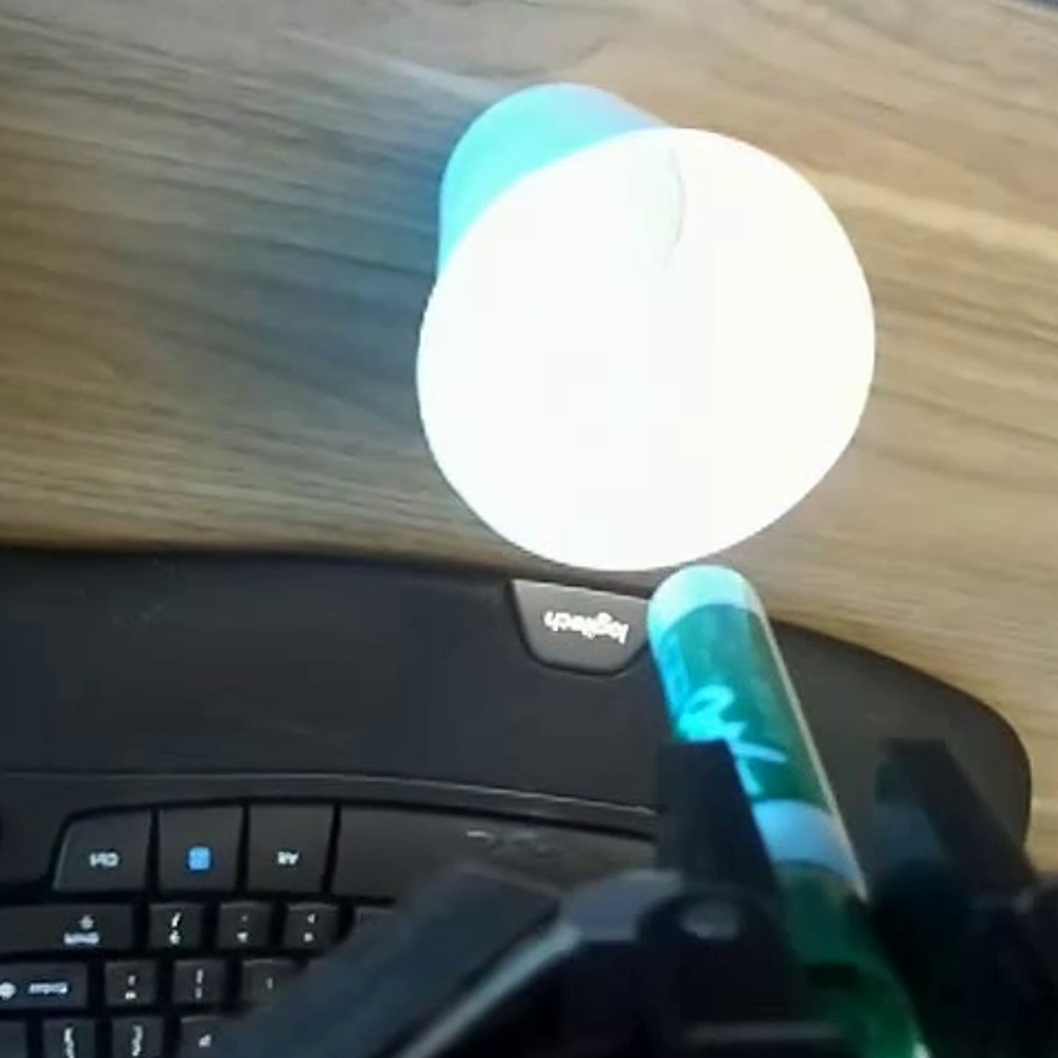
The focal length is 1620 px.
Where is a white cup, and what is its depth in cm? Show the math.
Location: (649, 355)
Edge pixels: (427, 305), (876, 369)
Size in pixels = sqrt((876 - 427)^2 + (369 - 305)^2) = 454 px
Real size: about 8.8 cm
Depth = focal length * real size / size in pixels = 1620 * 8.8 / 454 = 31.4 cm
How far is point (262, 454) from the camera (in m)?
0.421
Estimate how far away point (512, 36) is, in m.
0.377
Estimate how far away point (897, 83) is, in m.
0.394
